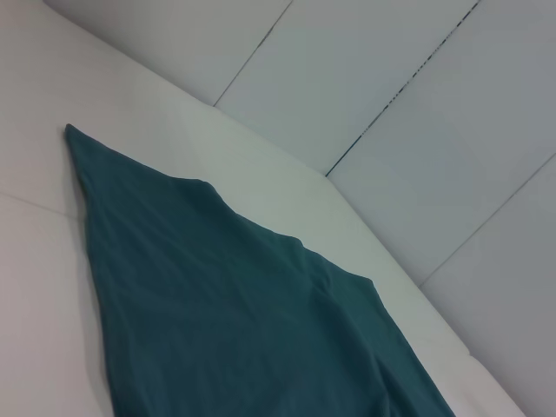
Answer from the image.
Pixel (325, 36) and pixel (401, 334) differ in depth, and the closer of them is pixel (401, 334).
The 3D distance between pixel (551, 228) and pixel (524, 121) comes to 223 mm.
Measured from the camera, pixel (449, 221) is 1105 mm away.
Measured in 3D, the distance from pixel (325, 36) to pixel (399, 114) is 282 mm.
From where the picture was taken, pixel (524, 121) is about 1047 mm away.
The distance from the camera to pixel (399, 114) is 1247 mm.
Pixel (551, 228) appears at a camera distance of 966 mm.
